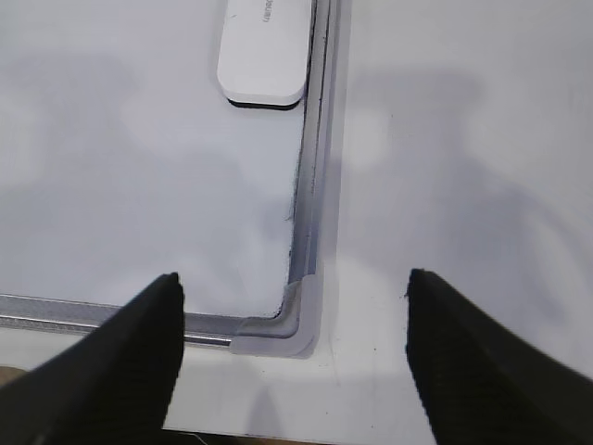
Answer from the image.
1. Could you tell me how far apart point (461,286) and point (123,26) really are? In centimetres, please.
32.3cm.
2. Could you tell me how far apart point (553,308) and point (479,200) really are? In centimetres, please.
8.1cm.
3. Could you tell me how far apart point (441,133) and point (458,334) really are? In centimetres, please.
27.0cm.
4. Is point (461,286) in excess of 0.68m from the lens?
No.
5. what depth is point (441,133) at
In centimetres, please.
33.7cm.
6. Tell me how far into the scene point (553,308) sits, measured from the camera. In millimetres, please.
289mm.
